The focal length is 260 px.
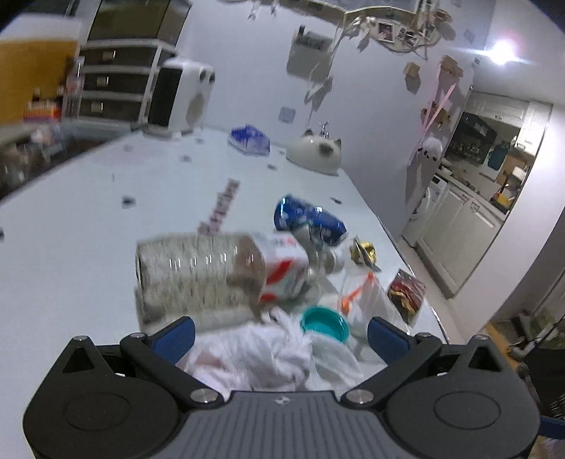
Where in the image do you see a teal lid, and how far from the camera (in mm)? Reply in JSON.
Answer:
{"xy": [323, 323], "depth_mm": 263}

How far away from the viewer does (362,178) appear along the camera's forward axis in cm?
99.4

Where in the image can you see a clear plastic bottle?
(212, 268)

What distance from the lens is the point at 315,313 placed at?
0.859ft

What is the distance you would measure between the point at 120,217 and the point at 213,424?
1.105ft

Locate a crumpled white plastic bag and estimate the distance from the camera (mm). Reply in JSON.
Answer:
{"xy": [258, 353], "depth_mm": 159}

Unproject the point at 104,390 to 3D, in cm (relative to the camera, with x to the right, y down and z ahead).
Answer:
(-4.9, 3.6, 5.3)

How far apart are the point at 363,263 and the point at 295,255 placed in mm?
186

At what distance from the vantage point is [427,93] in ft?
2.518

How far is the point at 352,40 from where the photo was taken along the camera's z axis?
681 mm

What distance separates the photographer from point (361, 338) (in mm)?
269

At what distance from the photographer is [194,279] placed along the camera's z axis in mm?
196

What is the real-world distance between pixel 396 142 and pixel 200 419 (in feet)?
3.573

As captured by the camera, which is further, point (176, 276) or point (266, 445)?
point (176, 276)

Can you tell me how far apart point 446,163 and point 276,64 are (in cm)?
260.2

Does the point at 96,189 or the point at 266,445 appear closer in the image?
the point at 266,445

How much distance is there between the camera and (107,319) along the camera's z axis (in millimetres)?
186

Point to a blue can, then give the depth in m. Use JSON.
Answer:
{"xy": [311, 219], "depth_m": 0.344}

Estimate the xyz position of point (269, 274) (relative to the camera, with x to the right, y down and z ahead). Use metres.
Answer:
(-0.011, 0.015, 0.231)

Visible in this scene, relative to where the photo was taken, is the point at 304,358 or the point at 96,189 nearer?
the point at 304,358

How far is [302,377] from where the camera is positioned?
0.564ft

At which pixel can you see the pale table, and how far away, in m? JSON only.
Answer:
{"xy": [88, 219], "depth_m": 0.274}
